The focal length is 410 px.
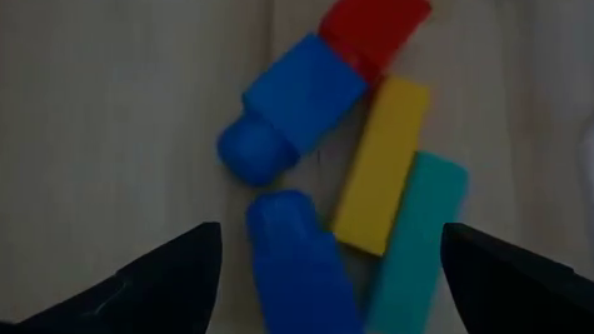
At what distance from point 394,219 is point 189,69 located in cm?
11.1

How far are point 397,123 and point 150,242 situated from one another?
0.11 meters

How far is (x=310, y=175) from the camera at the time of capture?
178mm

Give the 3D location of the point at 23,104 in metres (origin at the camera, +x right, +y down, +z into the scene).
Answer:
(-0.118, -0.027, 0.173)

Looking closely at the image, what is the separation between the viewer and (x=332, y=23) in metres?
0.16

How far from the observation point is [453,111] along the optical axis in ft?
0.63

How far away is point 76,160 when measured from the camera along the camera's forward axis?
0.17 metres

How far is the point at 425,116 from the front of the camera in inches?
7.46

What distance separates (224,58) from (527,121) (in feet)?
0.48

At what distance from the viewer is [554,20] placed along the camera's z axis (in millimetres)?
207

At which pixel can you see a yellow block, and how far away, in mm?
[382,167], 166 mm

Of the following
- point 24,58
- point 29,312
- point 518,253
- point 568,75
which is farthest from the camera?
point 568,75

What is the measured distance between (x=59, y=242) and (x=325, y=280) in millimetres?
109

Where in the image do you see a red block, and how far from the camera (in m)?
(375, 11), 0.166 m

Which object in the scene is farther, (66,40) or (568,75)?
(568,75)

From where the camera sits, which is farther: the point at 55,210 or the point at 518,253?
the point at 55,210

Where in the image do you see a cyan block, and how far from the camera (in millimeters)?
[418, 249], 162 millimeters

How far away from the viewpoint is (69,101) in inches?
6.89

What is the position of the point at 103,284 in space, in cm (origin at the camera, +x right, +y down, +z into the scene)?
(-3.4, 2.0, 7.0)

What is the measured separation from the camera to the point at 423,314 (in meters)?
0.16
